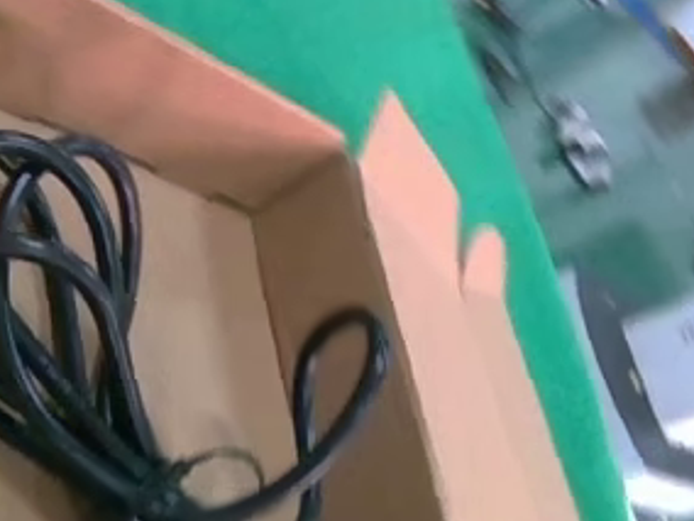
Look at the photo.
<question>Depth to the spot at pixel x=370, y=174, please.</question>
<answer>38.9 cm</answer>
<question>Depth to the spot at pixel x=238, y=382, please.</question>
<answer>34.7 cm</answer>
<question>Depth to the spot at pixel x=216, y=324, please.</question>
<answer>35.0 cm</answer>
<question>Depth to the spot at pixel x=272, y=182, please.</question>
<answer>38.5 cm</answer>
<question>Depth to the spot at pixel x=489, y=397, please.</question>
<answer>50.3 cm</answer>
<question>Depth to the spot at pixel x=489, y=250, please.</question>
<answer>57.1 cm</answer>
